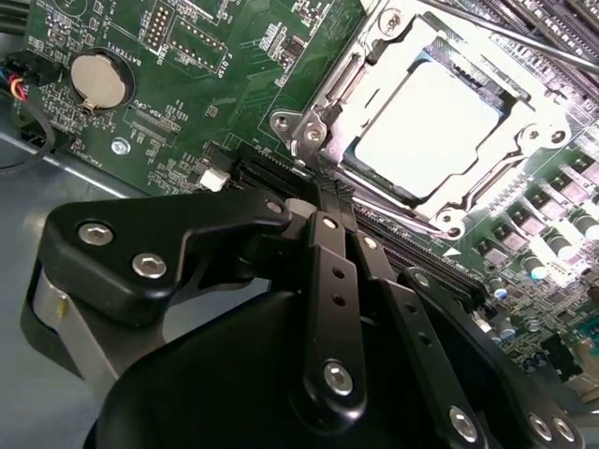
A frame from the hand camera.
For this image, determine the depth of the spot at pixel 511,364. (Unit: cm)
9.4 centimeters from the camera.
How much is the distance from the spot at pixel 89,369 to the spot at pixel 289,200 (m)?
Approximately 0.082 meters.
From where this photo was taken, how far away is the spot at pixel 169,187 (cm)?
I'd estimate 16.7 centimeters.
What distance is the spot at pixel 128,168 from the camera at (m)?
It's about 0.163 meters away.
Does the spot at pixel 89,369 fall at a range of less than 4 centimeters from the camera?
no
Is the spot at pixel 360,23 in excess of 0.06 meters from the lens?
yes
